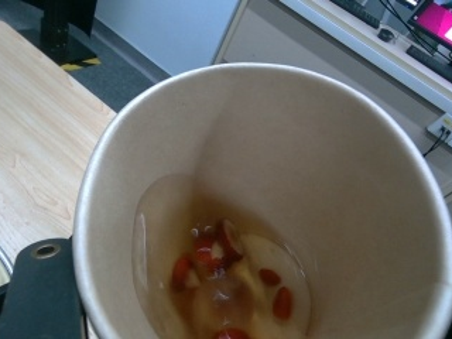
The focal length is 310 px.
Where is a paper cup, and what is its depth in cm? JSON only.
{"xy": [267, 184], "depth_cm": 12.1}
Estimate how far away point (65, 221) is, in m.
0.36
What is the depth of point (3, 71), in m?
0.48
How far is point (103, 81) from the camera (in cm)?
153.3
